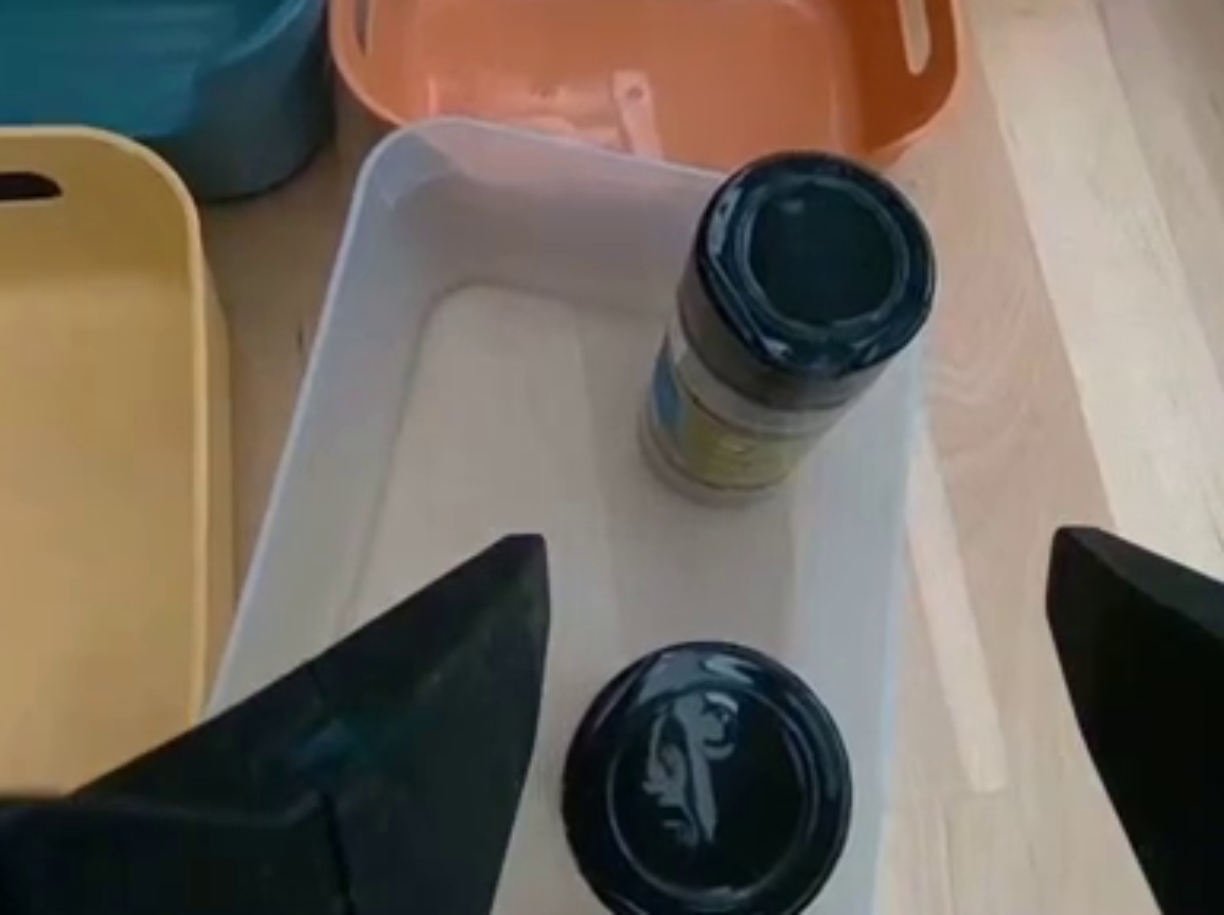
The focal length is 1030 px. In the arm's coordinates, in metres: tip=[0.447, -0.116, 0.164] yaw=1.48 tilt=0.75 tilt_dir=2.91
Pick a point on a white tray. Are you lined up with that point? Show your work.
White tray: at (472, 386)
Where the gripper would land if it went straight down: (717, 661)
Gap right in the image ≈ -0.053 m
Gap up in the image ≈ 0.087 m
Image right, in the arm's axes = (cos(yaw), sin(yaw)) = (cos(1.48), sin(1.48)) = (0.091, 0.996)
Image up, in the arm's axes = (-sin(yaw), cos(yaw)) = (-0.996, 0.091)
Move = gap right · image right + gap up · image up = -0.053 · (0.091, 0.996) + 0.087 · (-0.996, 0.091) = (-0.091, -0.045) m
New position = tip + move = (0.447, -0.116) + (-0.091, -0.045) = (0.356, -0.161) m
Distance to move = √((-0.091)² + (-0.045)²) = 0.102 m
Lined up (within 0.02 m)? 0.102 ≥ 0.02, so no
